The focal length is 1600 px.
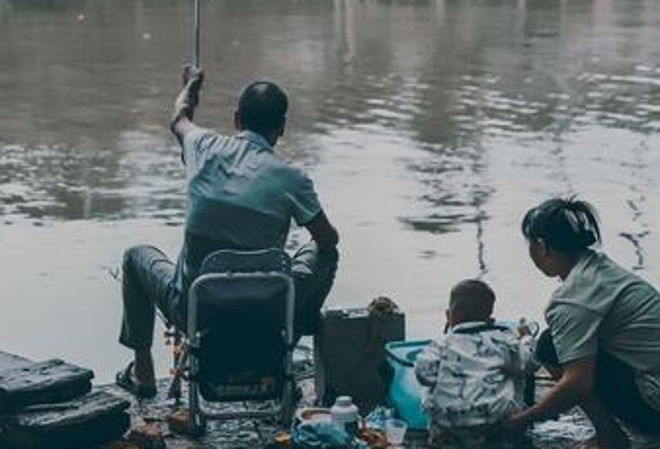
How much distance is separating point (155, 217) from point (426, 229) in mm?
1963

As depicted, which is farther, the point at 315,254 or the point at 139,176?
the point at 139,176

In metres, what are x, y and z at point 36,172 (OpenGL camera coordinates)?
(-2.46, 0.43, -13.34)

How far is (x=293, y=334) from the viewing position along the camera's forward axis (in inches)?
221

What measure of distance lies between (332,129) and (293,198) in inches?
390

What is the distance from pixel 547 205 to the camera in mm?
5366

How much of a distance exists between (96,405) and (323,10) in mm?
23371

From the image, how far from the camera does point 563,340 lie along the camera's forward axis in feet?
17.2

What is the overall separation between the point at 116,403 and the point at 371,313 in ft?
3.28

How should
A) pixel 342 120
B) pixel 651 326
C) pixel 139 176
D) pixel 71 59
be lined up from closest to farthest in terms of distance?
1. pixel 651 326
2. pixel 139 176
3. pixel 342 120
4. pixel 71 59

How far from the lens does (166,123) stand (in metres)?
15.7

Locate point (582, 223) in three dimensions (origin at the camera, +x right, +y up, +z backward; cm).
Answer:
(83, 0, -532)

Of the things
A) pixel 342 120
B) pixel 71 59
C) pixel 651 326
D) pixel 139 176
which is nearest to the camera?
pixel 651 326

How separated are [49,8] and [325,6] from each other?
5.18m

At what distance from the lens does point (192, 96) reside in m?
6.12

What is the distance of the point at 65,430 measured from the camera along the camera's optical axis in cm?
541

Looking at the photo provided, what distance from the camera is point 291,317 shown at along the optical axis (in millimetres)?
5463

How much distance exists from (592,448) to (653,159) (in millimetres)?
8697

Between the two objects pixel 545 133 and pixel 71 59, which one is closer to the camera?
pixel 545 133

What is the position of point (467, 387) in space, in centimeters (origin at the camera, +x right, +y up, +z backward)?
(45, -54, -534)

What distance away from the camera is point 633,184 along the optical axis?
1263 cm

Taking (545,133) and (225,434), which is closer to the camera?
(225,434)

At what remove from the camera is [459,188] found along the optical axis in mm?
12494
